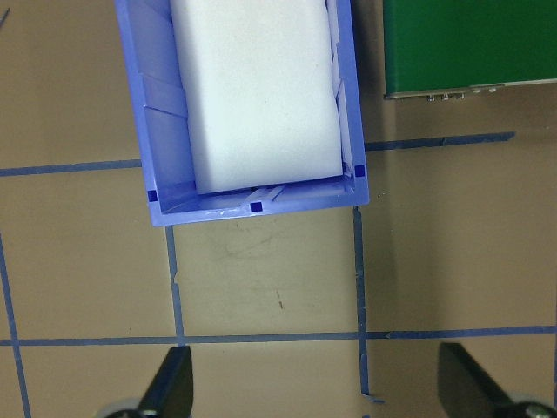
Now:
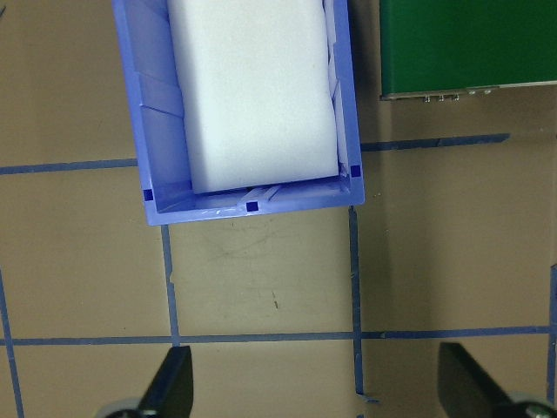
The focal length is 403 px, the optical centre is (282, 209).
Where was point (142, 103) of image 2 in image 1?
[145, 104]
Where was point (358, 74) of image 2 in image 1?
[361, 73]
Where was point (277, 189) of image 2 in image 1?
[281, 189]
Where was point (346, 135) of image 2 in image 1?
[350, 135]
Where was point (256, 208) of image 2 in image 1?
[260, 209]
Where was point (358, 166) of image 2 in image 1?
[362, 166]
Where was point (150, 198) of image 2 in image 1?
[155, 198]
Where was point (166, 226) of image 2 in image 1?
[171, 227]
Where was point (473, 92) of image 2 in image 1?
[477, 91]
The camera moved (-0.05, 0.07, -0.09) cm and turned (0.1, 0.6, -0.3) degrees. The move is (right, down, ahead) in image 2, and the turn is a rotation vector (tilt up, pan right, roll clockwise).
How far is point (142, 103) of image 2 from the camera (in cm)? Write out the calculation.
Same point in image 1: (145, 104)
Lens distortion: small
Without the rotation = (145, 104) rotated by (-0.1, -0.6, 0.3) degrees = (141, 104)
Shift in x = 141 - 142 = -1 px, too small to triangulate
Estimated depth: about 37.6 cm
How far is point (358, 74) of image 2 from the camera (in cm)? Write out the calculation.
Same point in image 1: (361, 73)
Lens distortion: small
Without the rotation = (361, 73) rotated by (-0.1, -0.6, 0.3) degrees = (357, 74)
Shift in x = 357 - 358 = -1 px, too small to triangulate
Estimated depth: about 48.6 cm
